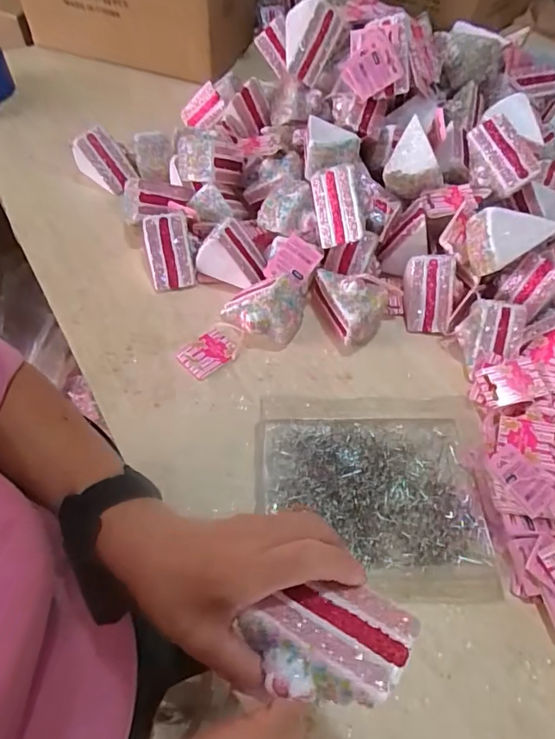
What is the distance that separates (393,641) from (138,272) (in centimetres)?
53.3

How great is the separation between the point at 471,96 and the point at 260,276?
1.477ft

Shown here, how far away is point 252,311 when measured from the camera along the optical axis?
55.6 centimetres

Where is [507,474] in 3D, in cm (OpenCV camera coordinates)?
(21.5, 9.8, 46.1)

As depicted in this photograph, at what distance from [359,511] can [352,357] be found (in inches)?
7.54

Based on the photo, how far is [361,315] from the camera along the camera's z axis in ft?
1.80

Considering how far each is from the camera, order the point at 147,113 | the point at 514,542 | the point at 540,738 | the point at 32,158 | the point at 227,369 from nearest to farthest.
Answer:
1. the point at 540,738
2. the point at 514,542
3. the point at 227,369
4. the point at 32,158
5. the point at 147,113

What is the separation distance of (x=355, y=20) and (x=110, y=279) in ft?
1.67

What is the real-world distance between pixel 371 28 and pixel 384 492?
610mm

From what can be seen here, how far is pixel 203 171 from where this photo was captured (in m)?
0.64

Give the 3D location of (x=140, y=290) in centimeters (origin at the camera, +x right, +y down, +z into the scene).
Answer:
(-17.6, -10.1, 62.9)

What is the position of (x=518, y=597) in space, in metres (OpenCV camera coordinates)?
(0.209, 0.198, 0.427)

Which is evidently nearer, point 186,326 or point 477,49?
point 186,326

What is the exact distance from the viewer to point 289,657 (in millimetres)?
252

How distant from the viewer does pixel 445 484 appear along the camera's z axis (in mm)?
481

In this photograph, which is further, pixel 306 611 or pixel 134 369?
pixel 134 369

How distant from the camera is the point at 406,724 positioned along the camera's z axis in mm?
376

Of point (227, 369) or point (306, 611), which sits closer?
point (306, 611)

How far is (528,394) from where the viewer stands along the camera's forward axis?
0.52 meters

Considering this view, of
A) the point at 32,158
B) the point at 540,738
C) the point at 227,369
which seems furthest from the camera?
the point at 32,158

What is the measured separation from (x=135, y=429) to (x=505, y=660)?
0.39 metres

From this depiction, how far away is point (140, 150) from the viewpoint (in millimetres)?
745

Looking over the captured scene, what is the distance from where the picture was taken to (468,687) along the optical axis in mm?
389
